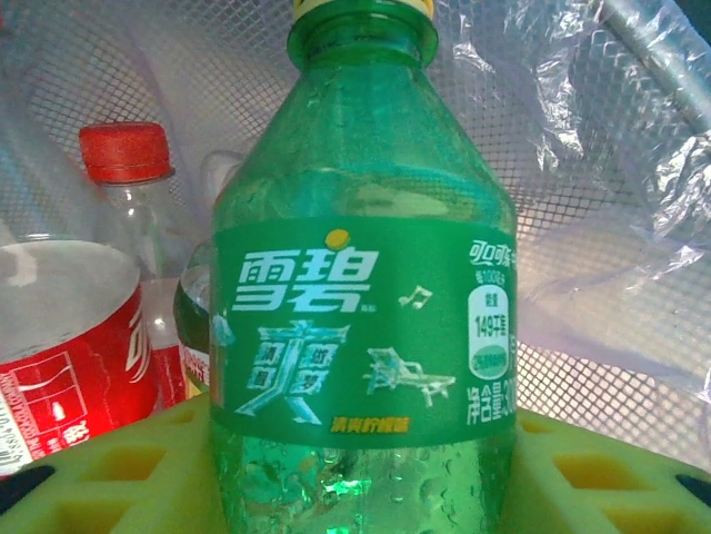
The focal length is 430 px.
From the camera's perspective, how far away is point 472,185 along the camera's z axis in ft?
0.219

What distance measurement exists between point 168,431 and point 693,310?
0.413 ft

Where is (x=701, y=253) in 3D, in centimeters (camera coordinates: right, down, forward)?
(8.8, -0.3, 10.8)

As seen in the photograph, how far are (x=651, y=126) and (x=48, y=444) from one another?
185 millimetres

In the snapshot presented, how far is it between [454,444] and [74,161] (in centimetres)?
18.3

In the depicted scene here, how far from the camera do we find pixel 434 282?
0.061 meters

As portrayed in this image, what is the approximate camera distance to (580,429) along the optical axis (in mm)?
76

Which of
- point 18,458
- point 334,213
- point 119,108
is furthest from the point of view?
point 119,108

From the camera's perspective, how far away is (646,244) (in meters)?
0.118

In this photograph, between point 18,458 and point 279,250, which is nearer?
point 279,250

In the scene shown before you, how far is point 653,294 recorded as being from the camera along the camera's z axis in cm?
11.7

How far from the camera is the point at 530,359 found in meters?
0.162

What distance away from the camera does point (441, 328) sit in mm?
61

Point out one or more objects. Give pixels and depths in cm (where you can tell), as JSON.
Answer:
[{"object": "translucent bluish-purple plastic bag", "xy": [556, 67], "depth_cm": 12.0}, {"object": "green plastic bottle", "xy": [361, 335], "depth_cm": 5.8}, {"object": "red-capped clear plastic bottle", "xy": [117, 278]}, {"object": "round grey mesh bin", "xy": [621, 257]}]

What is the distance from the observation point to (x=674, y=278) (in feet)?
0.370

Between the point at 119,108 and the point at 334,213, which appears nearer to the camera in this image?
the point at 334,213

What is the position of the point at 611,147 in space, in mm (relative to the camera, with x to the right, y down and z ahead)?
(73, -34, 122)

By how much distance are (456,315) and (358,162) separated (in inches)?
1.03
